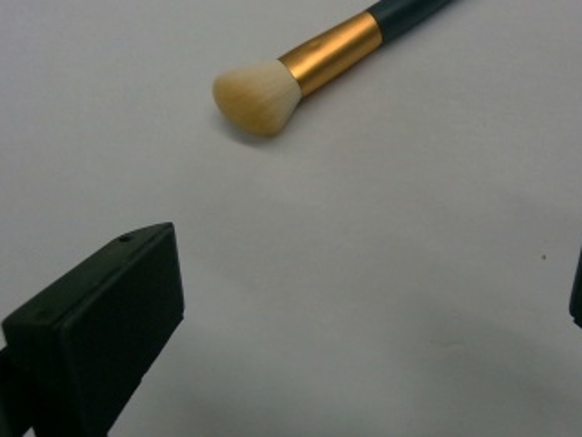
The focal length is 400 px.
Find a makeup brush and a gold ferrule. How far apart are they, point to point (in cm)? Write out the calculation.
Makeup brush: at (259, 91), depth ≈ 16.2 cm
Gold ferrule: at (331, 51), depth ≈ 17.3 cm
Gap across the image ≈ 3.6 cm
Depth gap = 17.3 − 16.2 = 1.1 cm
Total distance = √(gap across the image² + depth gap²) = √(3.6² + 1.1²) = 3.8 cm
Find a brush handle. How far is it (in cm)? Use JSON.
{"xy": [395, 19], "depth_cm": 17.9}
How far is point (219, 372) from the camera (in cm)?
14.4
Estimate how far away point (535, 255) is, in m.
0.14
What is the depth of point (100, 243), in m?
0.17
